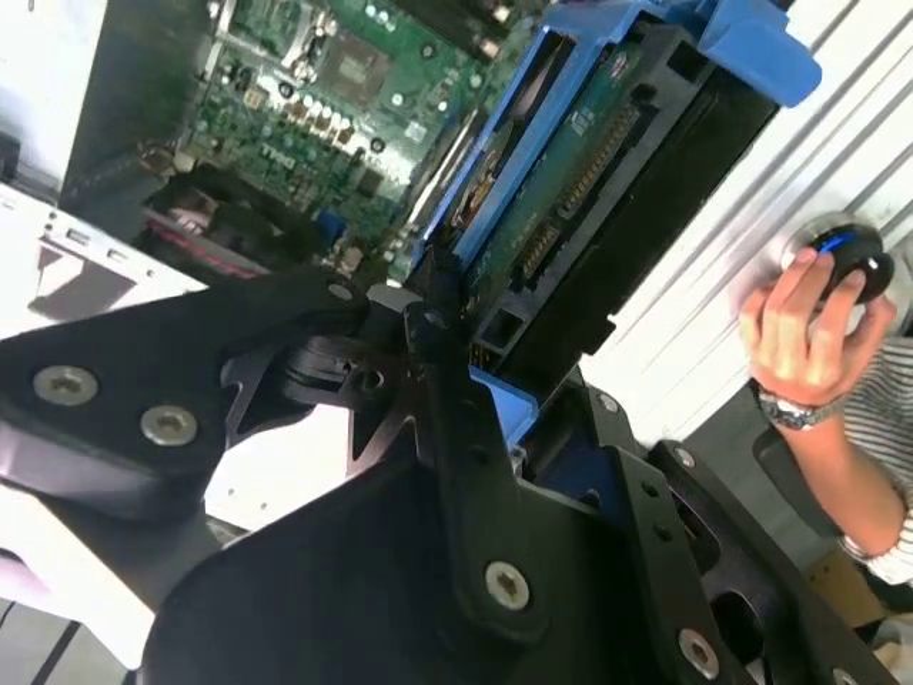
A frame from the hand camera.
the square chip at <353, 70> width (mm) ... 43
sensor-to-square chip at <353, 70> distance (mm) ... 395
